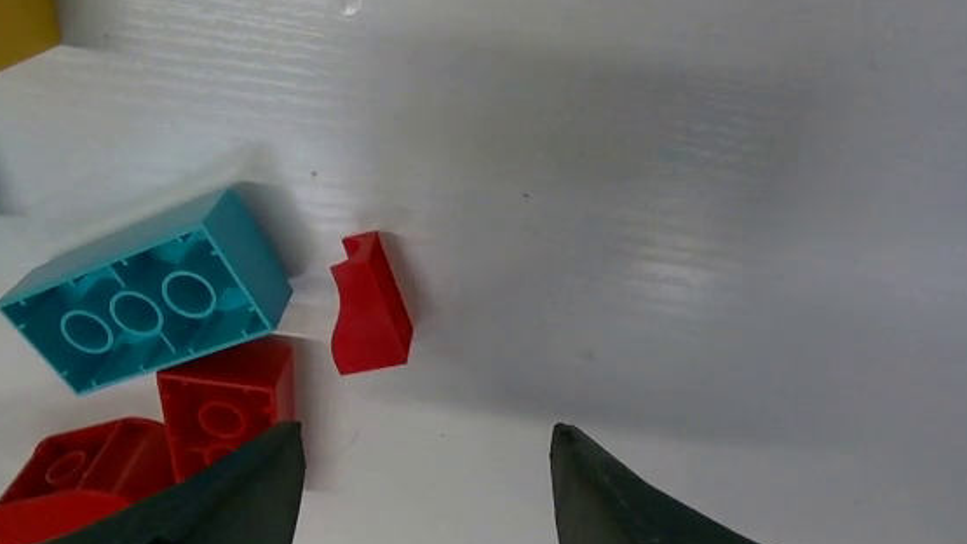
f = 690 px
If the photo is revealed on screen with an upward wipe, which of the long teal brick at x=148, y=293 or the red square brick at x=227, y=403 shows up first?
the red square brick
If this photo were printed as a transparency, would the red square brick at x=227, y=403 appear on the left or right when viewed face-up?
left
To nudge the red square brick at x=227, y=403 with the gripper, which way should the gripper head, right or left, from the camera's view?
left
